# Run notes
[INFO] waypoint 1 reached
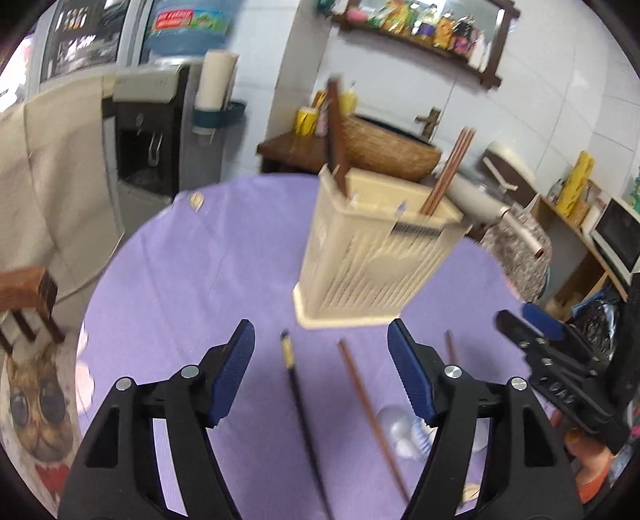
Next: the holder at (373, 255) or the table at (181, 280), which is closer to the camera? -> the holder
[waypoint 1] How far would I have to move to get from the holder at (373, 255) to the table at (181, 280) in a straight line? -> 21.8 cm
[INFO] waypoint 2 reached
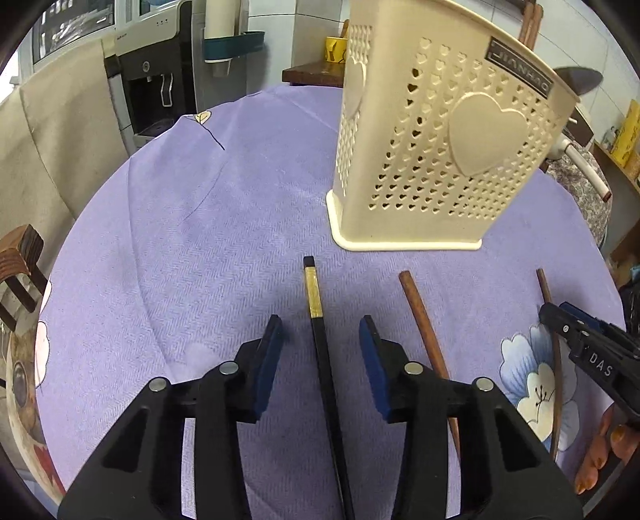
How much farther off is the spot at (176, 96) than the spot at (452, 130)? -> 36.9 cm
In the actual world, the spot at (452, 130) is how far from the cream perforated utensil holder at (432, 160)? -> 2.1 cm
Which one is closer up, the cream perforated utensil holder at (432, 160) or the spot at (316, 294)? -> the cream perforated utensil holder at (432, 160)
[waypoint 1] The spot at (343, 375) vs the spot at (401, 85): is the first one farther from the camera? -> no
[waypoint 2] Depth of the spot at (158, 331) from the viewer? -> 11.4 cm
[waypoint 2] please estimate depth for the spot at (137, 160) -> 20.7 cm
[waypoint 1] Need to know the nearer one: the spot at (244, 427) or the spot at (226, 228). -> the spot at (244, 427)
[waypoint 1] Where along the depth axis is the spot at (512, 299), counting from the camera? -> 39.1 cm
